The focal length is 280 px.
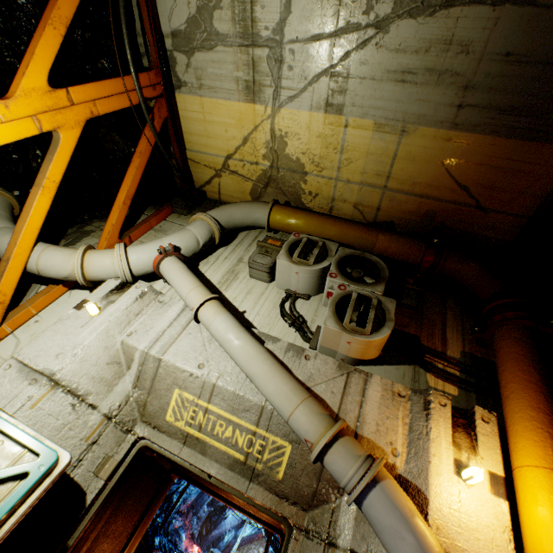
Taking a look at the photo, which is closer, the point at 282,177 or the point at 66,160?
the point at 66,160

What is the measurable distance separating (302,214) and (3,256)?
4427 mm

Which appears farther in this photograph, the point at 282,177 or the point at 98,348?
the point at 282,177

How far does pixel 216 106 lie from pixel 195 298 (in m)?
3.78

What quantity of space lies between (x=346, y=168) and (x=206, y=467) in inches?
193

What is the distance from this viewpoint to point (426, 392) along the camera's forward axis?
119 inches

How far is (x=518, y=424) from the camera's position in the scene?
2678 mm

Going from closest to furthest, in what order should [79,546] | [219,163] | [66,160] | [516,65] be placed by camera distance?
[79,546], [516,65], [66,160], [219,163]

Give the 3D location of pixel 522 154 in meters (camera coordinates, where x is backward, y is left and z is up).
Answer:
(-3.87, -3.44, 1.71)

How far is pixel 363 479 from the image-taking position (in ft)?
7.10

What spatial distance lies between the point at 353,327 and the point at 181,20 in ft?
18.1

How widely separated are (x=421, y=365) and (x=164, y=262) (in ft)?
12.8

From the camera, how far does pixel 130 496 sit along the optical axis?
347 cm

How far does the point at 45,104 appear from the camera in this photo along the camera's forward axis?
350 cm

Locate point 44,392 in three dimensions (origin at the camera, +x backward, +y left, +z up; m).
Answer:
(-2.96, 2.48, -1.24)

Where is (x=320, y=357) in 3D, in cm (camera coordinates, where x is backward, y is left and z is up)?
(-342, -54, -100)

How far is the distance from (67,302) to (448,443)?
5320mm

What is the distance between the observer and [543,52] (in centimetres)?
321

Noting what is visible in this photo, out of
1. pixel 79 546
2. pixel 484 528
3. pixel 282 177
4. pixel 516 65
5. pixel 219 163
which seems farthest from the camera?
pixel 219 163

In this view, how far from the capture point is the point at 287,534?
274cm

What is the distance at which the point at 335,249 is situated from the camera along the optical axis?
4.44m

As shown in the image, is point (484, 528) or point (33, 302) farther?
point (33, 302)

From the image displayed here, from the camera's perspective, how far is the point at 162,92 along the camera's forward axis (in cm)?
505
